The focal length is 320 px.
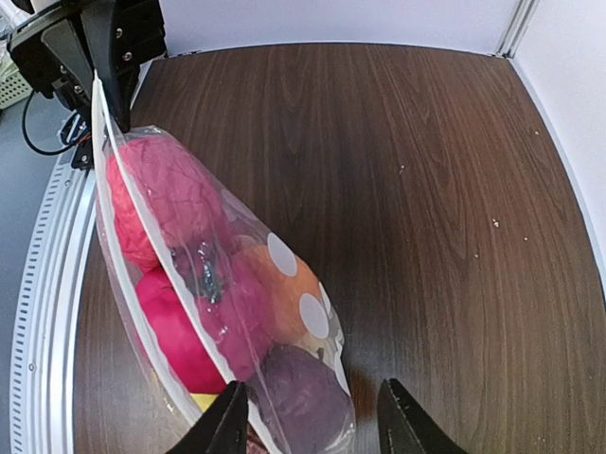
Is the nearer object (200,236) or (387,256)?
(200,236)

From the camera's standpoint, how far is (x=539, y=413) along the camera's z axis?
0.846 ft

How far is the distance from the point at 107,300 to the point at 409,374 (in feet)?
1.149

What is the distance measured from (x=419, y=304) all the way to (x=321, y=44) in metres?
0.447

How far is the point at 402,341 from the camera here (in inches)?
12.02

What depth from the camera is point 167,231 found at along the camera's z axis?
123 mm

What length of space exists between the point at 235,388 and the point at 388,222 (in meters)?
0.302

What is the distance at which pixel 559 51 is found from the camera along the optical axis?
1.256ft

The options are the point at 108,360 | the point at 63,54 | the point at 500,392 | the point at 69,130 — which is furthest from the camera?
the point at 69,130

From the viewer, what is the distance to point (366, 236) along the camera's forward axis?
0.354 meters

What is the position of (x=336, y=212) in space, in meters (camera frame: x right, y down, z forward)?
(0.033, -0.015, 0.367)

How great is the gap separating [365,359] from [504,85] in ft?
1.678

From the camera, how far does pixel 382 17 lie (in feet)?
1.627

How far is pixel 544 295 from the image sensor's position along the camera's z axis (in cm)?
31.5

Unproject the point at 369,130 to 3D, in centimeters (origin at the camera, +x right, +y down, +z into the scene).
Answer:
(8.4, -12.8, 41.6)

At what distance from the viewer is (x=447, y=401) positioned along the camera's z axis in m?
0.276

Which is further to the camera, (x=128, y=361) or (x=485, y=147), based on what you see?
(x=485, y=147)
